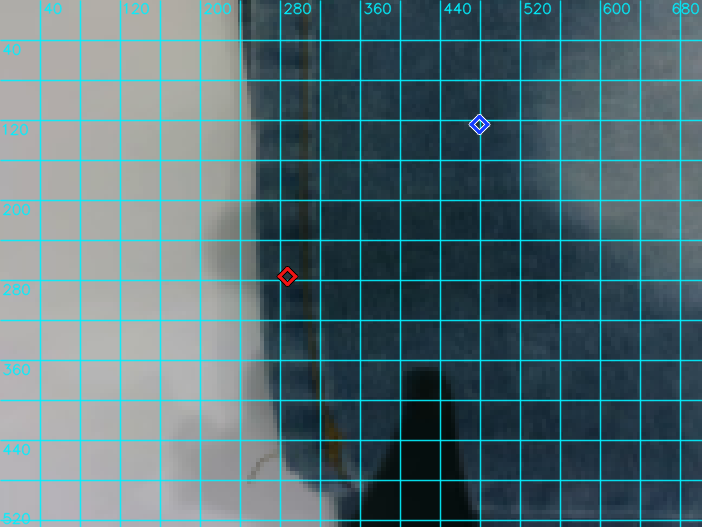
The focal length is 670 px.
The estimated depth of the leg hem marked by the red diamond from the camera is 20.7 cm.
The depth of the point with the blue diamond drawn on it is 21.4 cm.
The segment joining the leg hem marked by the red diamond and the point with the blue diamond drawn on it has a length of 7.7 cm.
